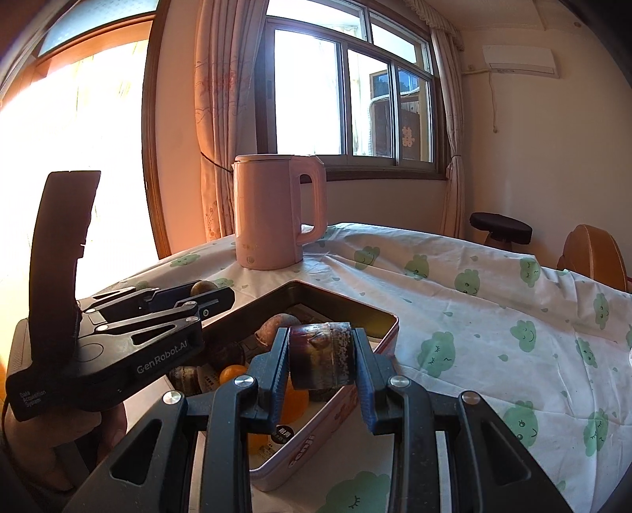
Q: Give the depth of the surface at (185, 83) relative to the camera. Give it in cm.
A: 69.6 cm
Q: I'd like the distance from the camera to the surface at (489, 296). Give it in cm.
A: 31.7 cm
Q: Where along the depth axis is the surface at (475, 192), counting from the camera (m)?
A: 2.035 m
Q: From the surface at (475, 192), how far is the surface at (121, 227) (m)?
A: 2.862 m
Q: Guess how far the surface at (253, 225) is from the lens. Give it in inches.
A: 16.8 in
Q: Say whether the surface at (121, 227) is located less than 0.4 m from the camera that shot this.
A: no
